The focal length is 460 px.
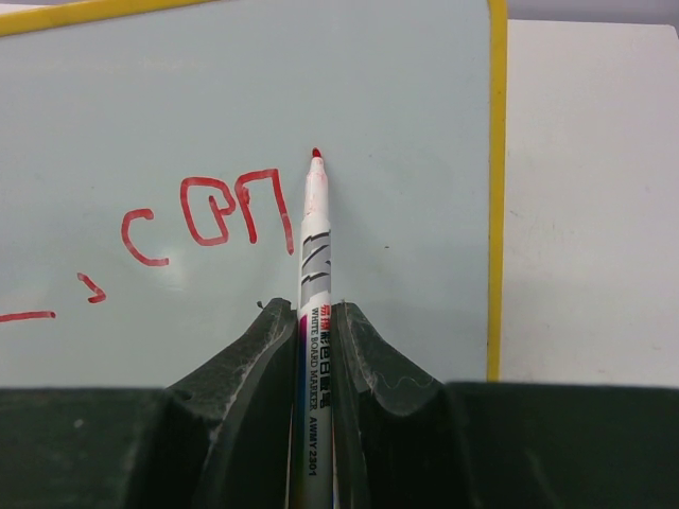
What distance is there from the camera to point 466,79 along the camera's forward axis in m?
0.17

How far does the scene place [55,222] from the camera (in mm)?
168

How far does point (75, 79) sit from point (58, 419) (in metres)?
0.15

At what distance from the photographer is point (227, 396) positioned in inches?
2.80

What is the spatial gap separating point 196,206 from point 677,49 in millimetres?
505

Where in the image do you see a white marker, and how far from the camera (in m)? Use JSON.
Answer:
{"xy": [313, 245], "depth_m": 0.140}

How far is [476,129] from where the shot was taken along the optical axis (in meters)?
0.18

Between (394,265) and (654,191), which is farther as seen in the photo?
(654,191)

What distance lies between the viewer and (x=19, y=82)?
0.15 meters

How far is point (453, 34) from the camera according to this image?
16.3cm

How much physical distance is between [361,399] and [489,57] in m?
0.14

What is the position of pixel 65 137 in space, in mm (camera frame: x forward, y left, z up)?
(156, 96, 41)

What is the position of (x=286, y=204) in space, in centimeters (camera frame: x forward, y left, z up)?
(17.8, 2.0, 2.0)

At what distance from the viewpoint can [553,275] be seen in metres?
0.35

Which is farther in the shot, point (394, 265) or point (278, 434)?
point (394, 265)

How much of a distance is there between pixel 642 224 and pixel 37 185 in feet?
1.34

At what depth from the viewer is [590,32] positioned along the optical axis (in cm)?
46.4
